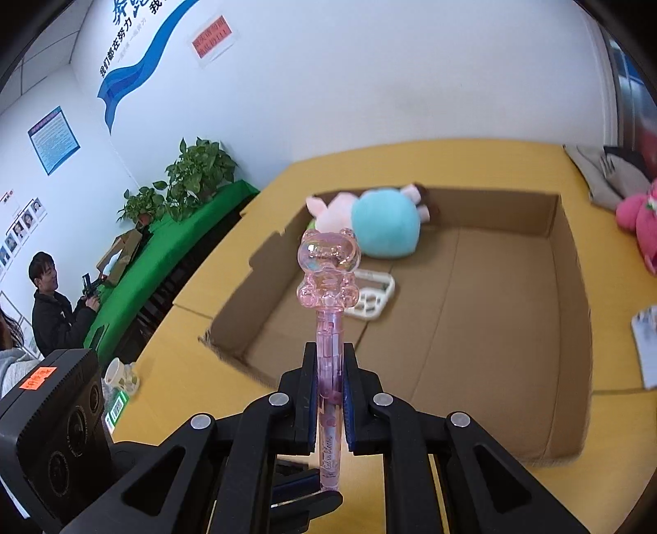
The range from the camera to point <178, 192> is 1.050 meters.
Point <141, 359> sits 0.490 meters from the camera.
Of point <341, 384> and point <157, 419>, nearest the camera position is point <341, 384>.
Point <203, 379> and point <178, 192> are 1.050 meters apart.
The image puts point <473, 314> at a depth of 0.276 meters.
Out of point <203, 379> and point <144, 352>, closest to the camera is point <203, 379>.
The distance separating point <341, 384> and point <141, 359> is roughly 0.626 meters.
